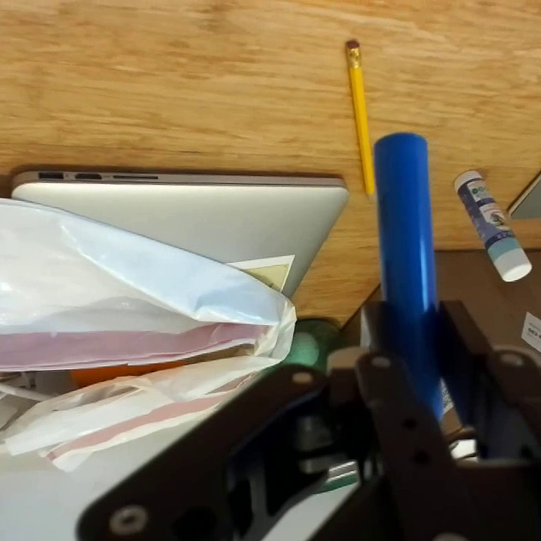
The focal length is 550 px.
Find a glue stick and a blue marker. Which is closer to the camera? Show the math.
Glue stick: pixel (491, 225), depth: about 42.3 cm
Blue marker: pixel (403, 217), depth: about 16.1 cm
Depths: 16.1 < 42.3
Closer: blue marker
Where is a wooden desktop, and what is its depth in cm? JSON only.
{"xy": [131, 75], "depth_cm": 28.0}
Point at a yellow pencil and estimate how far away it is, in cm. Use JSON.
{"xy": [361, 116], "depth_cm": 34.7}
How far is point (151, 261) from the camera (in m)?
0.37
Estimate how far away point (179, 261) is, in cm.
38.6
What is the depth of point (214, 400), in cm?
52.0
